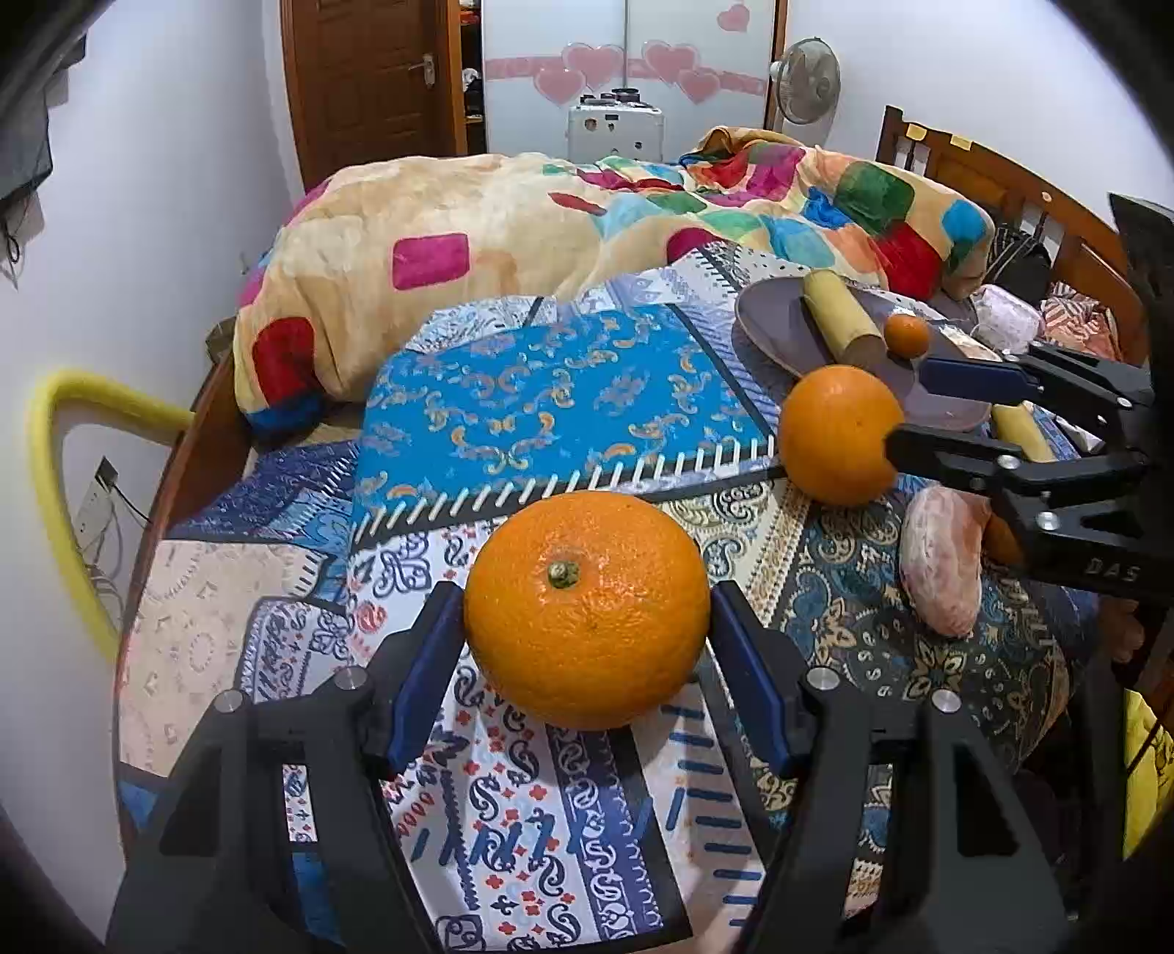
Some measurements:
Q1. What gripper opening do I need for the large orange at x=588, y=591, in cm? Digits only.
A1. 6.0

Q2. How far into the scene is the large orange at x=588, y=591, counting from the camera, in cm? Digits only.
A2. 9.7

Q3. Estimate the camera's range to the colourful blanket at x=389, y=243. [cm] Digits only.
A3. 45.9

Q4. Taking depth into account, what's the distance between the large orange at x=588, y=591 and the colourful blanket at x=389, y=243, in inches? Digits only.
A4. 20.9

